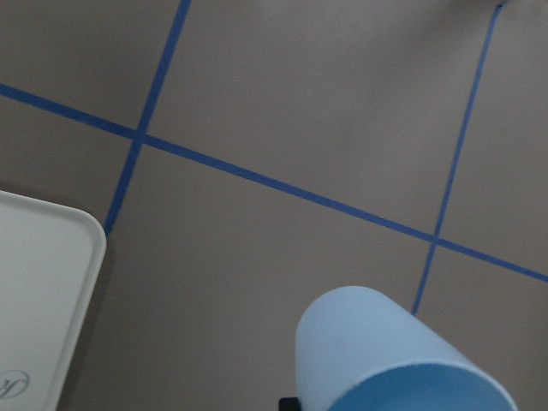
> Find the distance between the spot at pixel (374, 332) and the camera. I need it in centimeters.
~15.6 cm
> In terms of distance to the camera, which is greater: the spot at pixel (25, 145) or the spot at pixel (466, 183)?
The spot at pixel (466, 183)
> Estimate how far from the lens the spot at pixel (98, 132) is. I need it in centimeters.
~38.5 cm
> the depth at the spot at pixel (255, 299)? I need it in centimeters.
~45.2 cm
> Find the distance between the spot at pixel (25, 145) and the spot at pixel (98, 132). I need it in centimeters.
~6.3 cm
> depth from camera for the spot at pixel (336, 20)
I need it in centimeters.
~47.3 cm
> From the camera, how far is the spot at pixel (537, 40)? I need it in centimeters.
~59.9 cm
